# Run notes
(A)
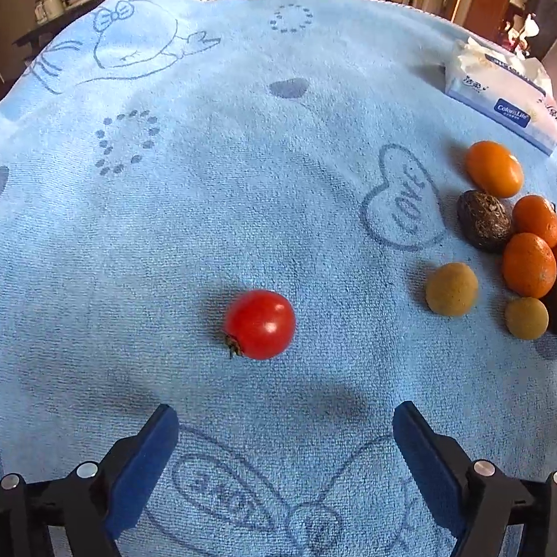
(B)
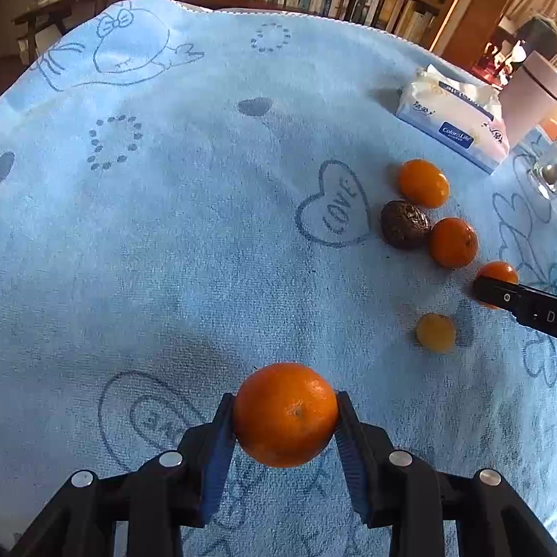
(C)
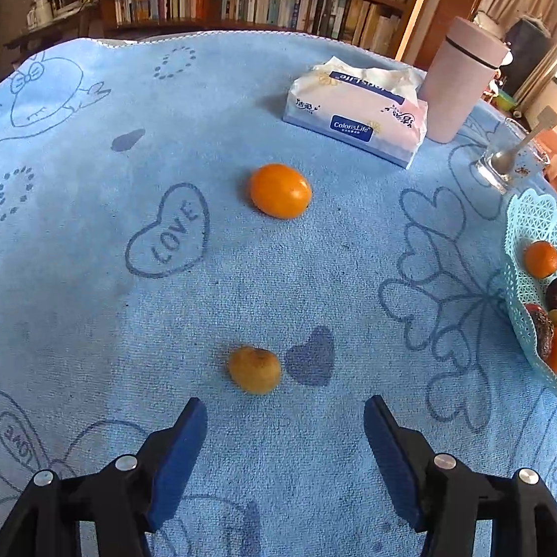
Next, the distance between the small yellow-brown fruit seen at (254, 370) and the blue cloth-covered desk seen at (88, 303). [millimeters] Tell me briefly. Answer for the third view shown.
Roughly 120 millimetres in a straight line.

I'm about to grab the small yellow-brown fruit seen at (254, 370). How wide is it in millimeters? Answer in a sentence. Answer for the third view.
I'd say 30 millimetres.

